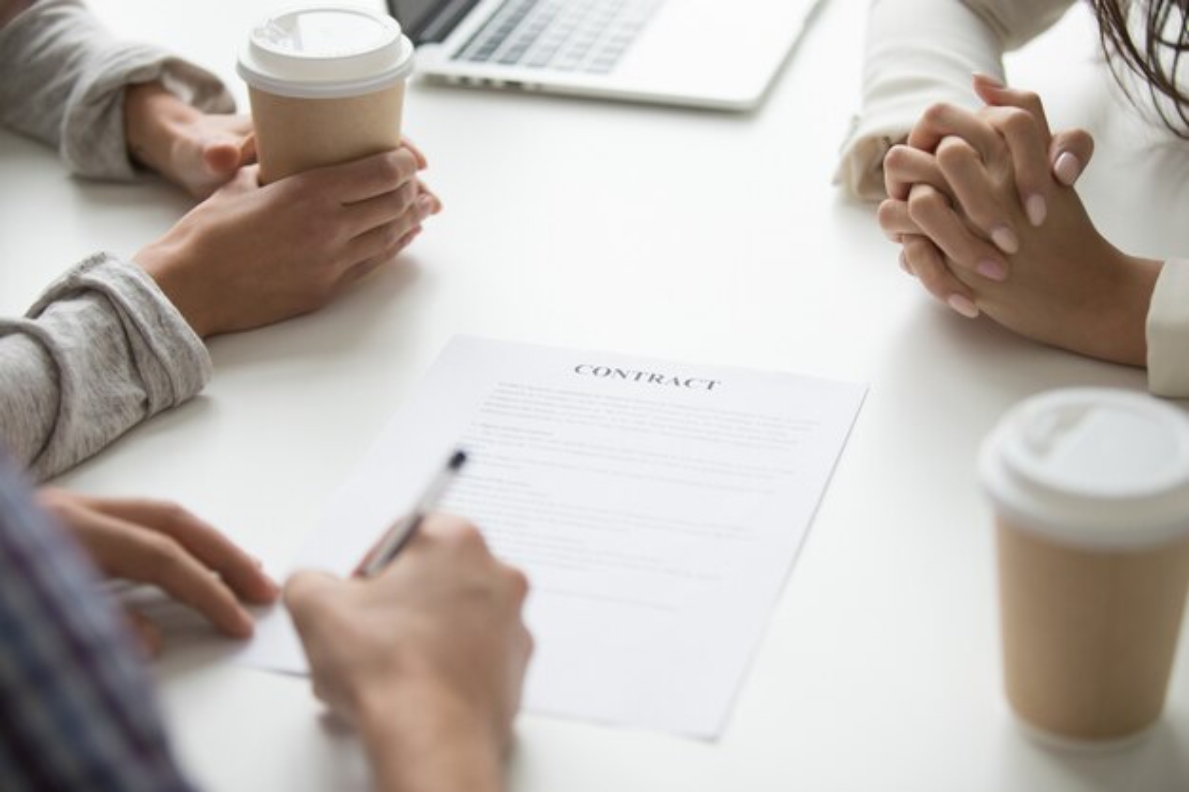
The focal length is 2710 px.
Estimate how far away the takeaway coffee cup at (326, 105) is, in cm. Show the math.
Endpoints: (322, 5), (322, 166)
Real size ≈ 8.3 cm
Size in pixels = 166 − 5 = 161 px
Depth = focal length × real size ÷ size in pixels = 2710 × 8.3 ÷ 161 = 139.7 cm
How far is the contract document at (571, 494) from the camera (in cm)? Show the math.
Endpoints: (382, 431), (779, 600)
Real size ≈ 19.8 cm
Size in pixels = √((779 − 382)² + (600 − 431)²) = 431 px
Depth = focal length × real size ÷ size in pixels = 2710 × 19.8 ÷ 431 = 124.5 cm
